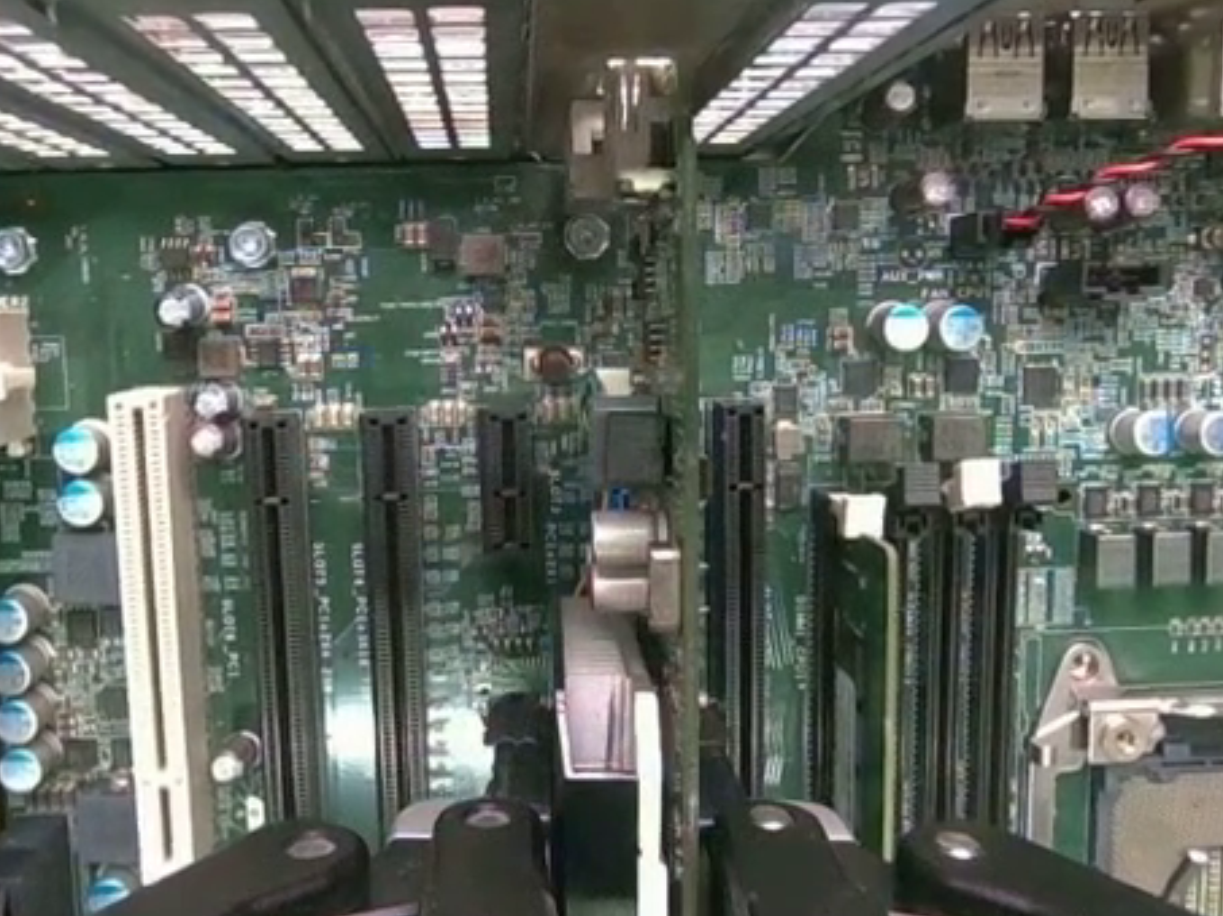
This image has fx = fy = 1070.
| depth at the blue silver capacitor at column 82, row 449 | 18 centimeters |
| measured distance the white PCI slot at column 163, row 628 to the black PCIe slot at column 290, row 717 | 3 centimeters |
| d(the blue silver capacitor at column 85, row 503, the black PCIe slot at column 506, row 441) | 7 centimeters |
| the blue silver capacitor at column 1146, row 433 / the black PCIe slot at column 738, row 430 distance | 7 centimeters |
